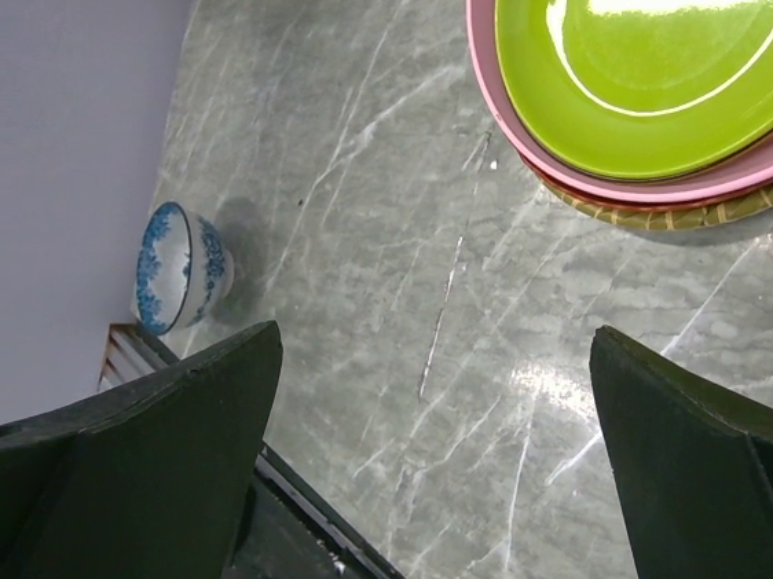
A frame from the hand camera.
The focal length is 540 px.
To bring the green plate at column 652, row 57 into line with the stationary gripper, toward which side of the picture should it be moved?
Left

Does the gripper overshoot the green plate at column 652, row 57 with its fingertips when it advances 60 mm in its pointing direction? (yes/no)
No

